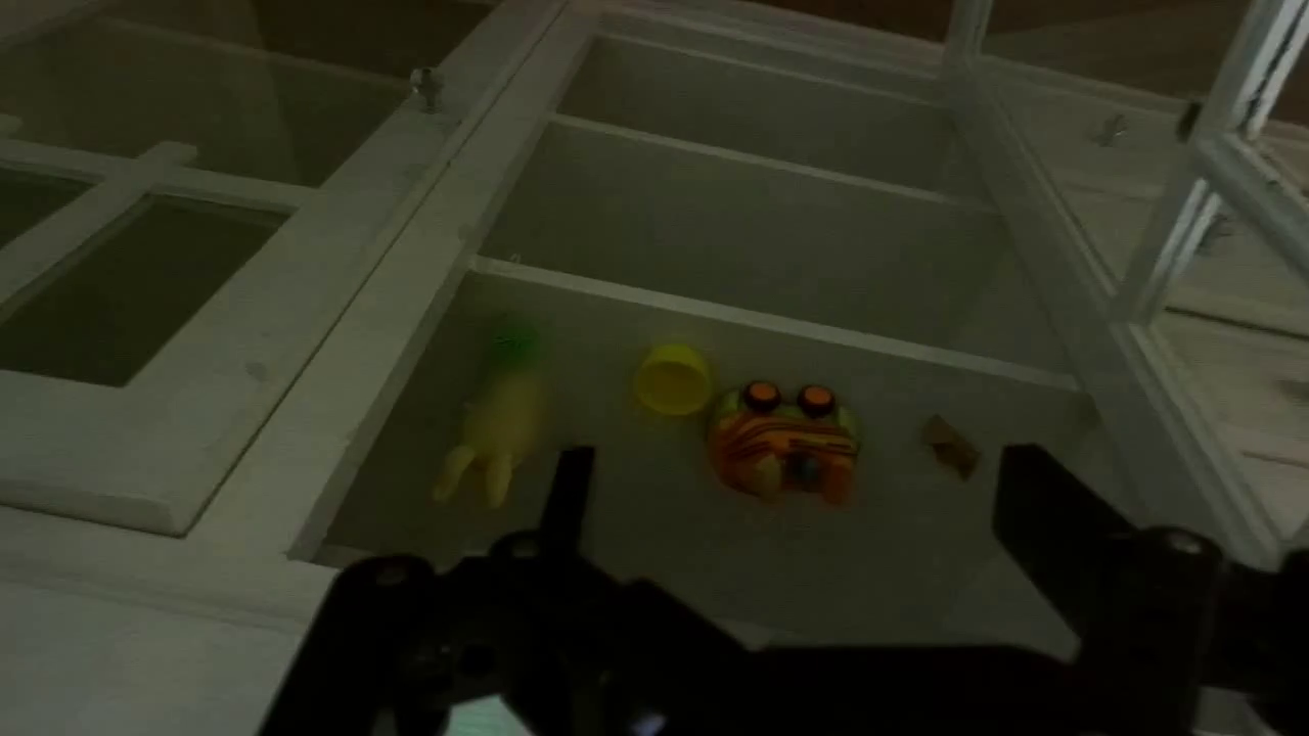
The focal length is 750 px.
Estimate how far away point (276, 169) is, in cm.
56.1
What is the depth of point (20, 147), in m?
0.527
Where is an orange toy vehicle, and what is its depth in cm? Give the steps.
Location: (782, 441)
Edges: (706, 434), (857, 448)
Size in pixels = sqrt((857 - 706)^2 + (448 - 434)^2) = 152 px
Real size: about 12.1 cm
Depth = focal length * real size / size in pixels = 750 * 12.1 / 152 = 59.7 cm
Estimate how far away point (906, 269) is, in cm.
84.8
